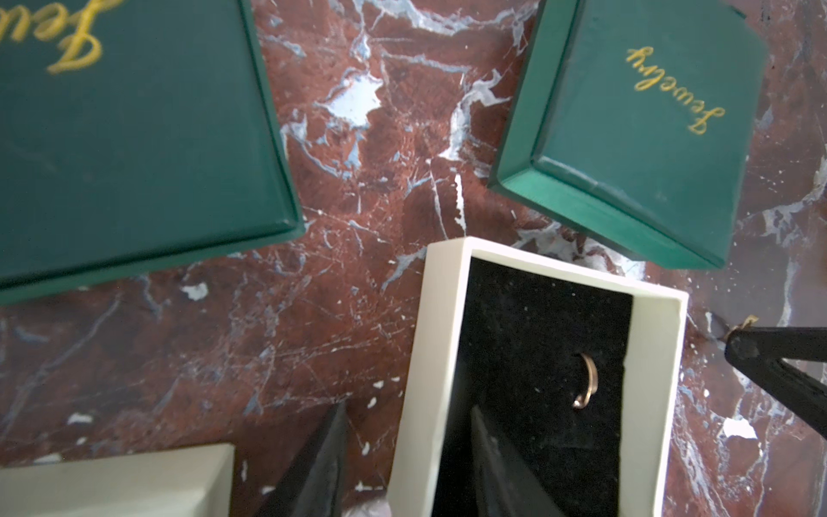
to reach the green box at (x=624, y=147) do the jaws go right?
Yes.
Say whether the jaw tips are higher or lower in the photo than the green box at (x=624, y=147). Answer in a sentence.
The jaw tips are lower in the photo.
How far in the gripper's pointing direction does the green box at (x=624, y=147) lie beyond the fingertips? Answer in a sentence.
The green box at (x=624, y=147) lies ahead of the gripper tips, along the gripper axis, by 3.0 cm.
